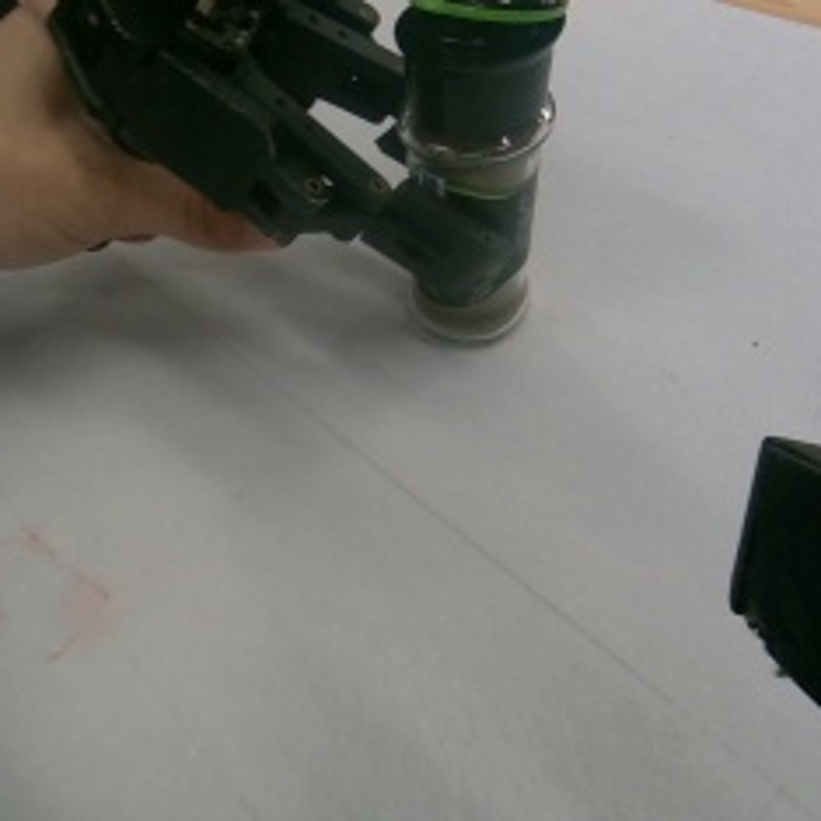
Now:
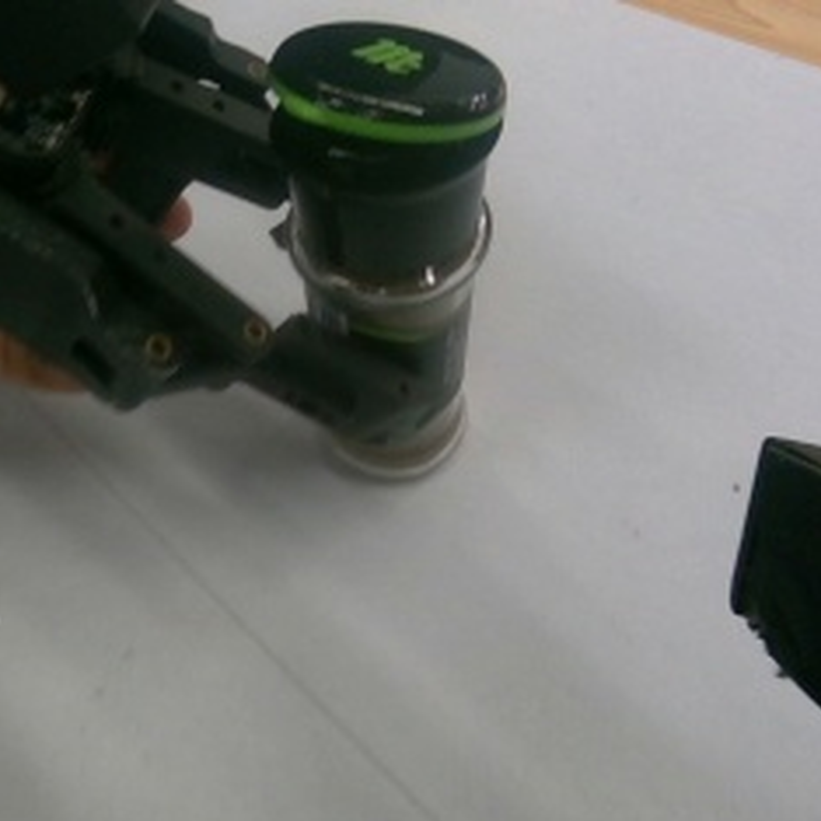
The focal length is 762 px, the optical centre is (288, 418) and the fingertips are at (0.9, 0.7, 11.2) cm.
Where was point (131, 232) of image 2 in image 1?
[289, 110]
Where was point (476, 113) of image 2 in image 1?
[547, 5]
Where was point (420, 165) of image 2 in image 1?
[505, 45]
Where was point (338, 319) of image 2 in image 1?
[436, 183]
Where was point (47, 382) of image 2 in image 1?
[215, 238]
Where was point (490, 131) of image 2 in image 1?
[557, 20]
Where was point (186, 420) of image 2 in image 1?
[297, 305]
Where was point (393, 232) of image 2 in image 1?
[482, 101]
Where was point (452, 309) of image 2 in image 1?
[524, 175]
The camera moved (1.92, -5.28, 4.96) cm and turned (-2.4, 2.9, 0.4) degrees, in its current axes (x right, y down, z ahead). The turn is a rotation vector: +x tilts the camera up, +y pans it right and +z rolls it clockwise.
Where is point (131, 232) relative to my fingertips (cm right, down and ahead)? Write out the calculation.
Same point in image 1: (289, 110)
Lens distortion: small
With the camera's turn undone = (289, 110) rotated by (2.4, -2.9, -0.4) degrees = (248, 72)
Shift in y = 72 − 232 = -160 px
Pixels from centre = 72 − 418 = -346 px
Depth = (focal length × move down − pixels from centre × move ahead) / shift = (762 × (-5.28) − (-346) × 4.96) / (-160) = (-4023.36 − (-1716.16)) / (-160) = -2307.2 / (-160) = 14.4 cm
Right of the camera = (x − centre x) × depth / focal length = (131 − 288) × 14.4 / 762 = -3.0 cm
Down from the camera = (y − centre y) × depth / focal length = (232 − 418) × 14.4 / 762 = -3.5 cm
Offset = (right, down, depth) − fingertips = (-3.0, -3.5, 14.4) − (0.9, 0.7, 11.2) = (-3.9, -4.2, 3.2) cm
Between the fingers? no
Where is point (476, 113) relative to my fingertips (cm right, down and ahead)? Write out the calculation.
Same point in image 1: (547, 5)
Lens distortion: small
With the camera's turn undone = (547, 5) rotated by (2.4, -2.9, -0.4) degrees = (507, -32)
Shift in y = -32 − 113 = -145 px
Pixels from centre = -32 − 418 = -450 px
Depth = (focal length × move down − pixels from centre × move ahead) / shift = (762 × (-5.28) − (-450) × 4.96) / (-145) = (-4023.36 − (-2232)) / (-145) = -1791.36 / (-145) = 12.4 cm
Right of the camera = (x − centre x) × depth / focal length = (476 − 288) × 12.4 / 762 = 3.1 cm
Down from the camera = (y − centre y) × depth / focal length = (113 − 418) × 12.4 / 762 = -5.0 cm
Offset = (right, down, depth) − fingertips = (3.1, -5.0, 12.4) − (0.9, 0.7, 11.2) = (2.2, -5.7, 1.2) cm
Between the fingers? no
